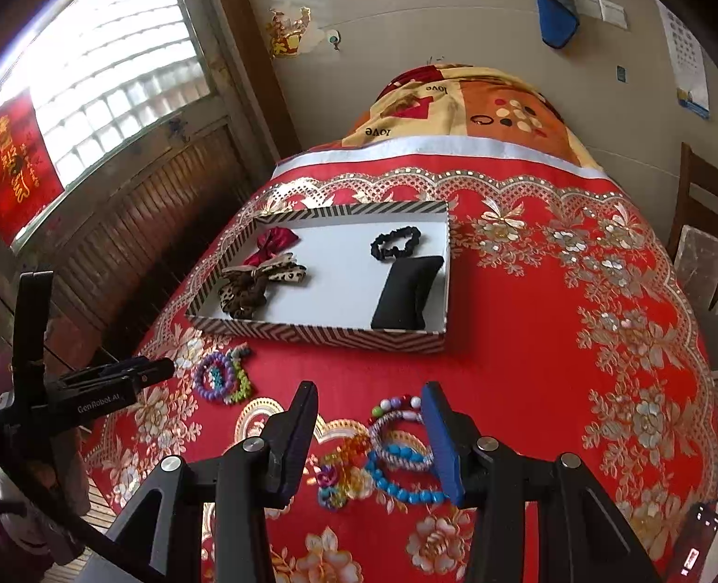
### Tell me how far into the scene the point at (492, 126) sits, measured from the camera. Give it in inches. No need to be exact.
18 in.

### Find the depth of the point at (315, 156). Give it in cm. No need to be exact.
56 cm.

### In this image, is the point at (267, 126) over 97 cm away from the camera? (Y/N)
N.

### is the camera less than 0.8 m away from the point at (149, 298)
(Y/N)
Y.

